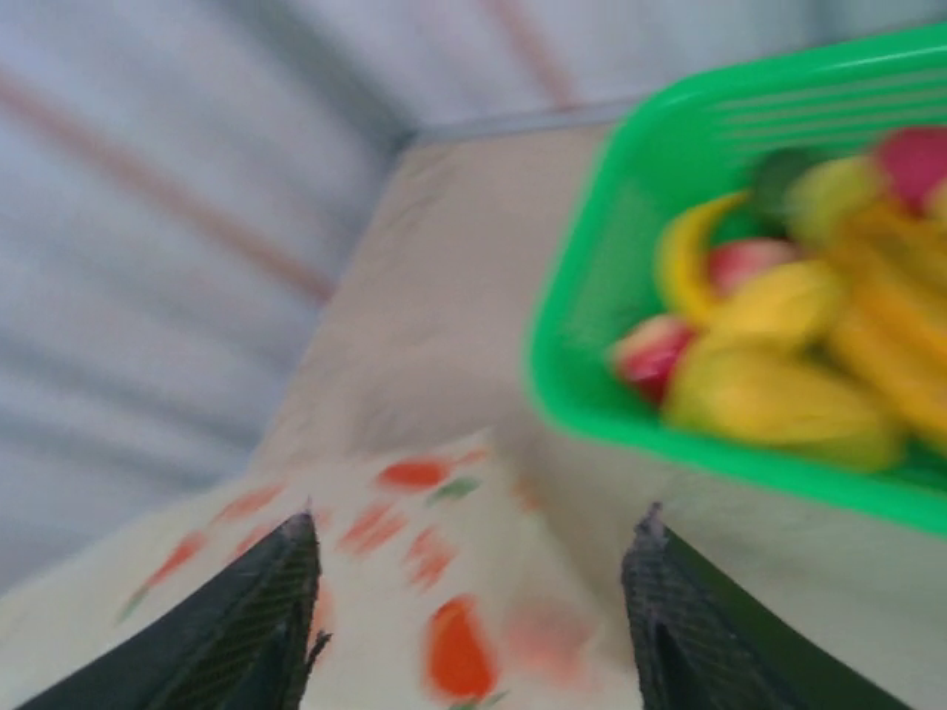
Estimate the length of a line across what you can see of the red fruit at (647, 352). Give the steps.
True span ≈ 5.4 cm
Edges: (632, 386), (666, 314)
Apparent span = √((666 - 632)² + (386 - 314)²) = 80 px
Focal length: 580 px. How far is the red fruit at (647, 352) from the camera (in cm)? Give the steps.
Distance from the camera = focal length × true span / apparent span = 580 × 5.4 / 80 = 39.1 cm
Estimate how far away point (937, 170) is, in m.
0.305
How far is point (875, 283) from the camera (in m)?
0.306
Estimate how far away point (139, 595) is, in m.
0.311
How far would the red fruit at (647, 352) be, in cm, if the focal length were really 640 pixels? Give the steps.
Distance from the camera = focal length × true span / apparent span = 640 × 5.4 / 80 = 43.2 cm
